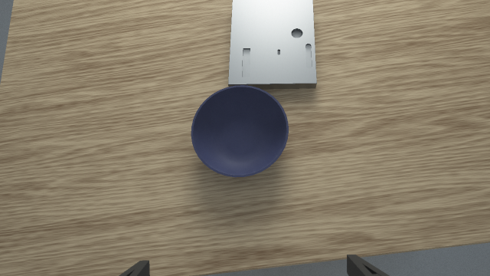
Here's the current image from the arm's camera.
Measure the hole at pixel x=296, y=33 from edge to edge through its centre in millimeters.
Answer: approximately 20 millimetres
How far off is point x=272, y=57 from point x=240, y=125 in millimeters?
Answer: approximately 129 millimetres
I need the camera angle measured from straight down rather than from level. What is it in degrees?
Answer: approximately 20 deg
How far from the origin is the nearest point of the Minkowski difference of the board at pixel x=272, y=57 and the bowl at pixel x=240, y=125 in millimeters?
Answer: approximately 21 millimetres
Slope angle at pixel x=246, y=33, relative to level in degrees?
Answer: approximately 0 deg
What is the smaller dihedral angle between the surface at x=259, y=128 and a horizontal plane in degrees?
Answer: approximately 2 deg
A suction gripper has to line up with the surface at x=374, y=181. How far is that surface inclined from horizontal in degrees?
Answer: approximately 0 deg
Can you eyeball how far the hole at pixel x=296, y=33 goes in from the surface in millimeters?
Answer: approximately 7 millimetres
